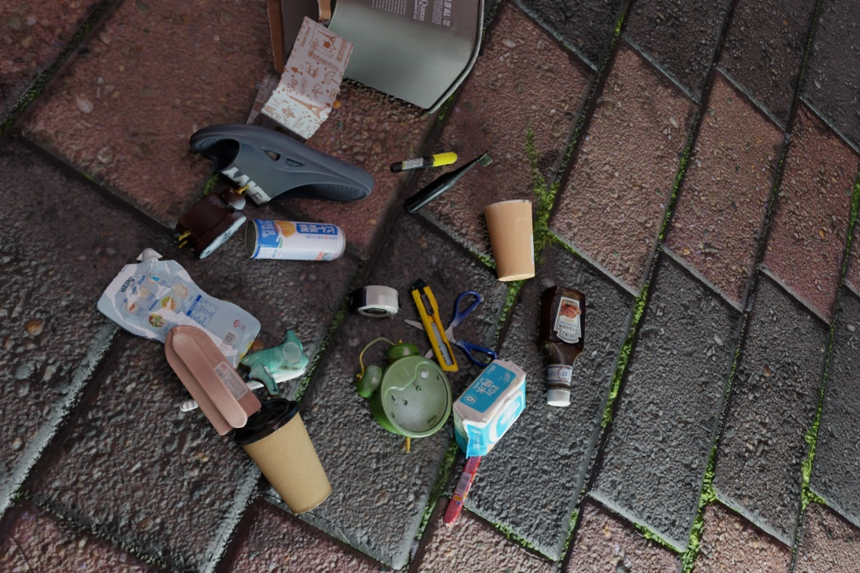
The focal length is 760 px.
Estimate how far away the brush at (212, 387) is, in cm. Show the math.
Edges: (173, 327), (244, 426)
True size across the line of sight ≈ 15.0 cm
Size in pixels = √((244 − 173)² + (426 − 327)²) = 122 px
Distance = focal length × true size ÷ size in pixels = 760 × 15.0 ÷ 122 = 93.4 cm
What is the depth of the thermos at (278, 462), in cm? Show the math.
Edges: (255, 412), (325, 500)
True size across the line of sight ≈ 14.5 cm
Size in pixels = √((325 − 255)² + (500 − 412)²) = 112 px
Distance = focal length × true size ÷ size in pixels = 760 × 14.5 ÷ 112 = 98.4 cm
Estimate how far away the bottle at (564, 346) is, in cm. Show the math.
Edges: (563, 286), (559, 407)
True size across the line of sight ≈ 19.9 cm
Size in pixels = √((563 − 559)² + (407 − 286)²) = 121 px
Distance = focal length × true size ÷ size in pixels = 760 × 19.9 ÷ 121 = 125.0 cm
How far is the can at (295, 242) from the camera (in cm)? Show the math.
Edges: (245, 239), (346, 242)
True size across the line of sight ≈ 14.1 cm
Size in pixels = √((346 − 245)² + (242 − 239)²) = 101 px
Distance = focal length × true size ÷ size in pixels = 760 × 14.1 ÷ 101 = 106.1 cm
